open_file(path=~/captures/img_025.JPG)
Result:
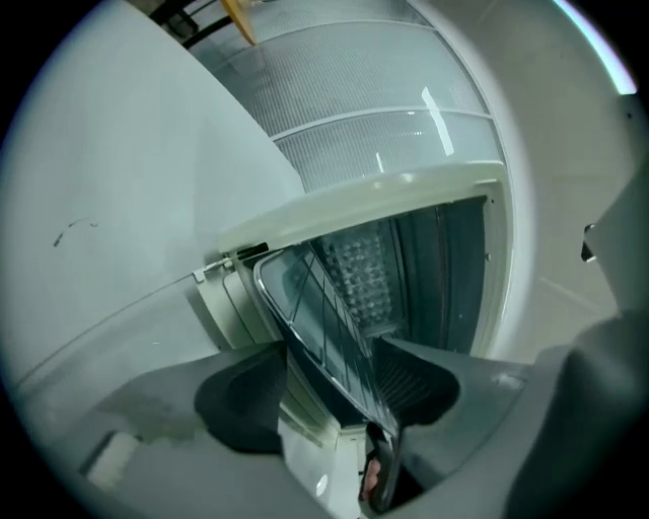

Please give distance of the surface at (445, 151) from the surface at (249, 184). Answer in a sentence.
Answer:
The distance from the surface at (445, 151) to the surface at (249, 184) is 1159 mm.
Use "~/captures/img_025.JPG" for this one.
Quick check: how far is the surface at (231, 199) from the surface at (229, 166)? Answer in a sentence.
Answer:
The direct distance between the surface at (231, 199) and the surface at (229, 166) works out to 53 mm.
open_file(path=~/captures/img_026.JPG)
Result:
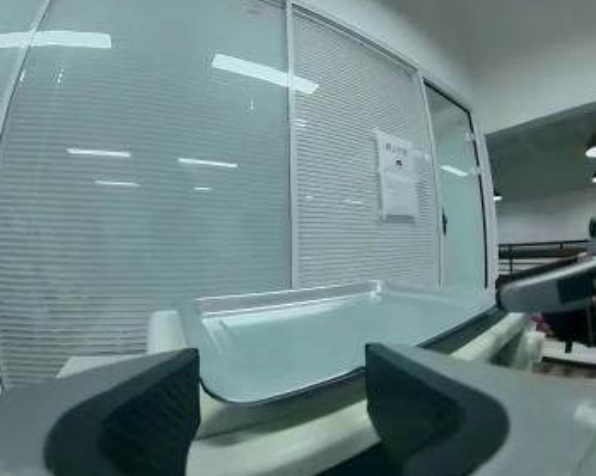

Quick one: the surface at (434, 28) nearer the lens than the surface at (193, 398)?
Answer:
Nope.
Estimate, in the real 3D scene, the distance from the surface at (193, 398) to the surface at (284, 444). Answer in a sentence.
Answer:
As the crow flies, the surface at (193, 398) to the surface at (284, 444) is 46 mm.
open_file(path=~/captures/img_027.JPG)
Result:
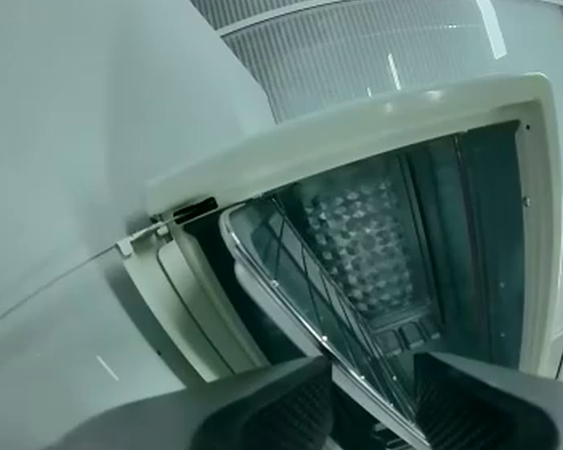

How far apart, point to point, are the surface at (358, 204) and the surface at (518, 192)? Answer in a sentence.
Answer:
A string stretched from the surface at (358, 204) to the surface at (518, 192) would measure 244 mm.
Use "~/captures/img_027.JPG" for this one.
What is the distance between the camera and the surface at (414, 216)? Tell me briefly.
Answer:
The surface at (414, 216) is at a depth of 324 mm.
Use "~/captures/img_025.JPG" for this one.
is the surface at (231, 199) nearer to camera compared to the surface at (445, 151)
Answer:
Yep.
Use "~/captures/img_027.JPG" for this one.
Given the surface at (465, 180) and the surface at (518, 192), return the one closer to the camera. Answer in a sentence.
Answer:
Comparing the surface at (465, 180) and the surface at (518, 192), the smaller distance from the camera belongs to the surface at (518, 192).
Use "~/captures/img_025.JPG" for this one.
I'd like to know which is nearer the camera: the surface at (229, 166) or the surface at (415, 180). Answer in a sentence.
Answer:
The nearer to the camera, of the surface at (229, 166) and the surface at (415, 180), is the surface at (415, 180).
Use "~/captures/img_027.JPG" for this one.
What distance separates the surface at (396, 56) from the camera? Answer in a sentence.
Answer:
The surface at (396, 56) appears at a camera distance of 722 mm.
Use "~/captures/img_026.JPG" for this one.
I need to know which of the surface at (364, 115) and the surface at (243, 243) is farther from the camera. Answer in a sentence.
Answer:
Measured from the camera, the farther of the surface at (364, 115) and the surface at (243, 243) is the surface at (364, 115).
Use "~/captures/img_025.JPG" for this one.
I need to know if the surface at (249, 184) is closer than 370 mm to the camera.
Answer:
Yep.
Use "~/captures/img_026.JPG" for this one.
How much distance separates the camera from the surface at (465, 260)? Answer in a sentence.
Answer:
The surface at (465, 260) appears at a camera distance of 1768 mm.
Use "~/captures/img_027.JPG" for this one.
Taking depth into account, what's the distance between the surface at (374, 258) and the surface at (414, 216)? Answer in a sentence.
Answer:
The distance of the surface at (374, 258) from the surface at (414, 216) is about 95 mm.
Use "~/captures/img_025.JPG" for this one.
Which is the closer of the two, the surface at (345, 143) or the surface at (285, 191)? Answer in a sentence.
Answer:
Between the surface at (345, 143) and the surface at (285, 191), the one that comes first in depth is the surface at (285, 191).
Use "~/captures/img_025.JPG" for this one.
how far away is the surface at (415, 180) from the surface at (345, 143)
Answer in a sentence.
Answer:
The surface at (345, 143) and the surface at (415, 180) sit about 907 mm from each other.
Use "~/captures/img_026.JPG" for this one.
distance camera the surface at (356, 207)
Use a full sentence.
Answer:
The camera's distance to the surface at (356, 207) comes out to 1161 mm.
